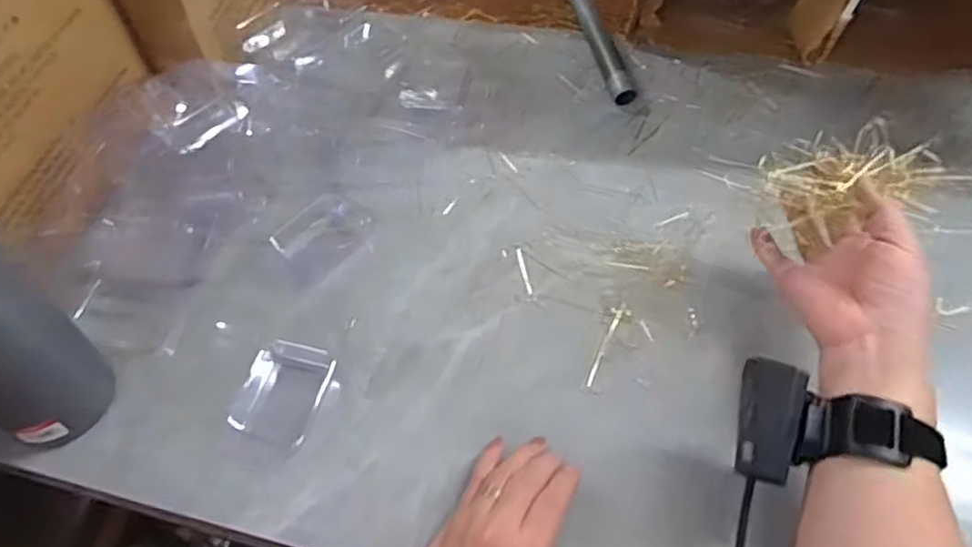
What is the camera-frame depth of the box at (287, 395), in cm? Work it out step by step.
Edge pixels: (306, 345), (259, 440)
Actual size across the view ≈ 8.1 cm
Size in the image = √((306 - 259)² + (440 - 345)²) = 106 px
Focal length ≈ 680 px
Distance from the camera = focal length · actual size / size in the image = 680 · 8.1 / 106 = 52.0 cm
